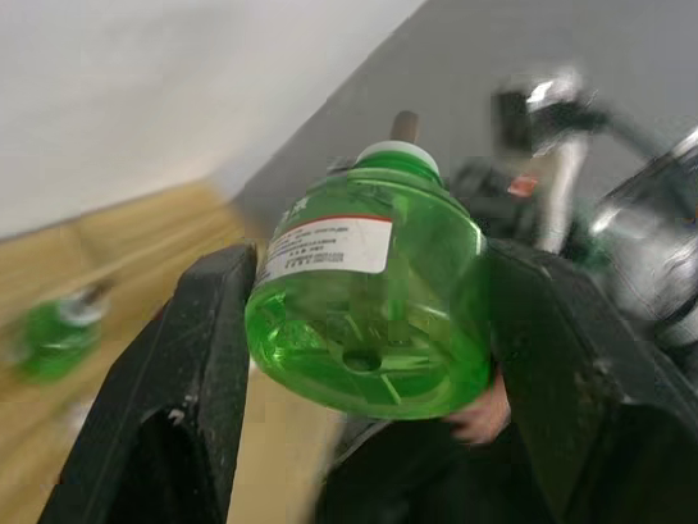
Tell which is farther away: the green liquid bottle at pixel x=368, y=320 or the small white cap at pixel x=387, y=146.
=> That would be the small white cap.
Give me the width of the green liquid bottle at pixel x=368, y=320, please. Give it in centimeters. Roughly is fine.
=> About 4cm.
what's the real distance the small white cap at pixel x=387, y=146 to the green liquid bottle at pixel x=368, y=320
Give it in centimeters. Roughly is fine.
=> roughly 5cm
